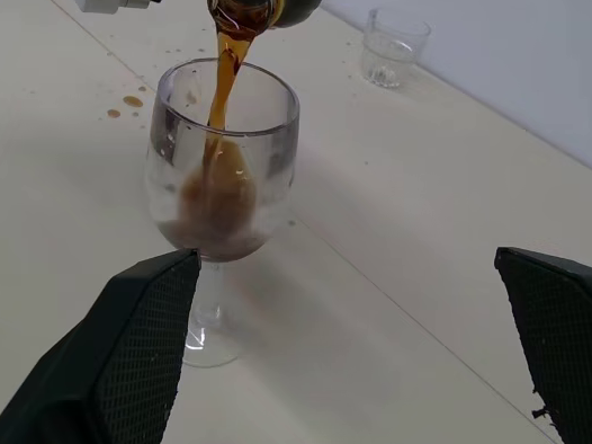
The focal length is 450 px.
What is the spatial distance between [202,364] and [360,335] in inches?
4.54

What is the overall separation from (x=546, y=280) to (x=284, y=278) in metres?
0.265

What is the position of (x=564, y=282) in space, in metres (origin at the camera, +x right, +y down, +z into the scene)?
(0.047, 0.011, 0.076)

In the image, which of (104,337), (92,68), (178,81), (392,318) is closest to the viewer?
(104,337)

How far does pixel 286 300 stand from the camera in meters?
0.325

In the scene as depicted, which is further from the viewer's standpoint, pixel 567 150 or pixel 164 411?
pixel 567 150

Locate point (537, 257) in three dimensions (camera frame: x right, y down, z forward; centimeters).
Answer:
(4.8, 0.7, 8.8)

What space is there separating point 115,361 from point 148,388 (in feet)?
0.044

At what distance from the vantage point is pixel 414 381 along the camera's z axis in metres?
0.307

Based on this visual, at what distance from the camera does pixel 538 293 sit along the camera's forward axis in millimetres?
85

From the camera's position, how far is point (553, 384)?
0.080 m

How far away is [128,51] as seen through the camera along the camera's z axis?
20.49 inches

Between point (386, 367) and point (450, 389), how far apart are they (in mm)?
49

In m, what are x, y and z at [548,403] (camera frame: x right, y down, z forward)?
(0.048, 0.034, 0.082)

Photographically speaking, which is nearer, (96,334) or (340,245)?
(96,334)

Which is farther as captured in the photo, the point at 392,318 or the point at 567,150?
the point at 567,150

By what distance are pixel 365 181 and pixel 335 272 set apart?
0.410ft

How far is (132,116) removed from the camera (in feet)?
1.439

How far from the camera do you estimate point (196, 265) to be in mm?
102

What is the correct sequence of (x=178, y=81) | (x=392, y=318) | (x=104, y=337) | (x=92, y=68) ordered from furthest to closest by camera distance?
(x=92, y=68) > (x=392, y=318) > (x=178, y=81) > (x=104, y=337)

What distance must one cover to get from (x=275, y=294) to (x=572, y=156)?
0.477 meters

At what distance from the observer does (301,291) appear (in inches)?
13.20

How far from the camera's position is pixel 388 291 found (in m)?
0.361
